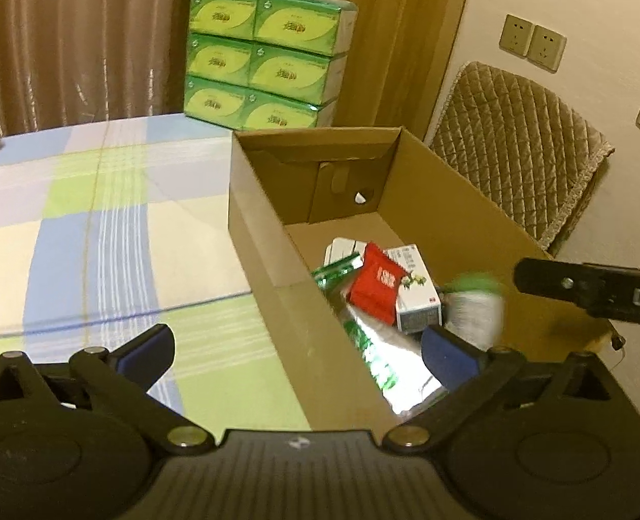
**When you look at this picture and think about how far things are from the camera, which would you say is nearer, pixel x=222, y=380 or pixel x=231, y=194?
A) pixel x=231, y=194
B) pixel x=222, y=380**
B)

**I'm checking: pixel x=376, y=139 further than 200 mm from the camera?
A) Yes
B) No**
A)

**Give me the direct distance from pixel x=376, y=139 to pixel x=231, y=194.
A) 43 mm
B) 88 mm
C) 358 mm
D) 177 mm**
D)

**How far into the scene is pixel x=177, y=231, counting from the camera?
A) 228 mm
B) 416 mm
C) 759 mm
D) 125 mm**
B)

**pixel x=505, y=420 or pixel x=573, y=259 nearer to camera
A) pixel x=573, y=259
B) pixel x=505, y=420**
B)

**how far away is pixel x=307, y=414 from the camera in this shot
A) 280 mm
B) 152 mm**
A)

